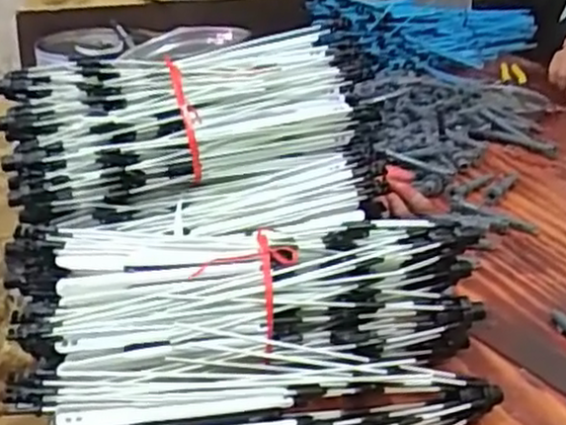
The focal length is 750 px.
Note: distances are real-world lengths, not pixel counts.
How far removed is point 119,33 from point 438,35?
0.62m

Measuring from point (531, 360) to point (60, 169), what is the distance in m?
0.42

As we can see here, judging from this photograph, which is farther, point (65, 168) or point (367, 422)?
point (65, 168)

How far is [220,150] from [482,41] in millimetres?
1130

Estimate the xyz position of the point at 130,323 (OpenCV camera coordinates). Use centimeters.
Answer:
(-10.4, 7.6, 51.1)

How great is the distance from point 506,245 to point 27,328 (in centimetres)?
49.9

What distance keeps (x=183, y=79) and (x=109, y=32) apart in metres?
0.80

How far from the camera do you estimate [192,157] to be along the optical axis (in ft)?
2.16

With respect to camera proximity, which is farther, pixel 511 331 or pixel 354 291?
pixel 511 331

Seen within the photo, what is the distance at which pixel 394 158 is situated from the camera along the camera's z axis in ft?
3.05

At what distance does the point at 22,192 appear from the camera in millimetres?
636

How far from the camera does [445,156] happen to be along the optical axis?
3.146 feet

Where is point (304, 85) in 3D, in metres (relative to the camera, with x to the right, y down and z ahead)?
(0.020, -0.116, 0.688)

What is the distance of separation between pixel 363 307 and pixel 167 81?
0.28 meters

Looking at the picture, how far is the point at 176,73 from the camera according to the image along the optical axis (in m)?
0.68

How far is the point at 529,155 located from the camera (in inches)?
40.20

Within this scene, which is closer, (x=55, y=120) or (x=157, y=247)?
(x=157, y=247)

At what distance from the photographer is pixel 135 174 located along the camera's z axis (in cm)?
64.5

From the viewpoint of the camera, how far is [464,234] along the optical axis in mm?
556

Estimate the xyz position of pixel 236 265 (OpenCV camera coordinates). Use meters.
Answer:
(-0.033, 0.037, 0.529)

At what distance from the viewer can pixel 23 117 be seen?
65.0cm
